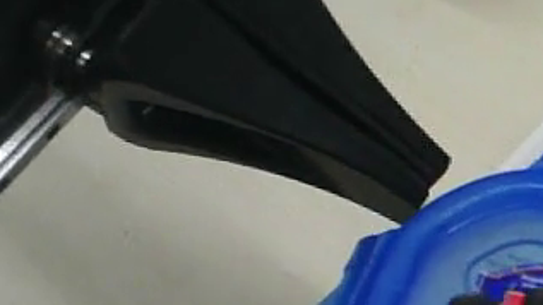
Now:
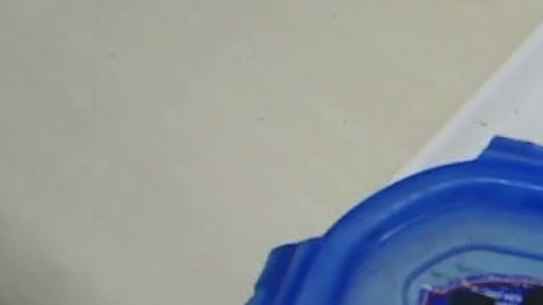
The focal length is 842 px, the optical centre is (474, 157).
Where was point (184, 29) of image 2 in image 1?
hidden
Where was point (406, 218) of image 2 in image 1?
[468, 217]
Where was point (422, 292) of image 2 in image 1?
[479, 276]
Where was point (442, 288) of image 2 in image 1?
[497, 274]
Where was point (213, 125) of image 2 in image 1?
hidden
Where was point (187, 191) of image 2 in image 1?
[283, 207]
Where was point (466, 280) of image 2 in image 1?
[516, 267]
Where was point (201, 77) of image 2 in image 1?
hidden
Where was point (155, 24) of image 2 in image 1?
hidden
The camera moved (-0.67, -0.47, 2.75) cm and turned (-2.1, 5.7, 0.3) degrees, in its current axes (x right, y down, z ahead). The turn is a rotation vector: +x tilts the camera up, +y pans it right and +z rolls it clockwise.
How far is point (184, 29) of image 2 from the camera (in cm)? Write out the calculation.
Match in image 1: hidden, so can't triangulate
Depth by eye ≈ 44.3 cm
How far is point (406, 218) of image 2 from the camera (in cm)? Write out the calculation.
Match in image 1: (468, 217)
Lens distortion: small
With the camera's turn undone = (468, 217) rotated by (2.1, -5.7, -0.3) degrees = (384, 187)
Shift in y = 187 - 218 = -31 px
Pixels from centre = 187 - 157 = 30 px
Depth = (focal length · move down - pixels from centre · move ahead) / shift = (842 · (-0.47) - 30 · 2.75) / (-31) = (-395.74 - 82.5) / (-31) = -478.24 / (-31) = 15.4 cm
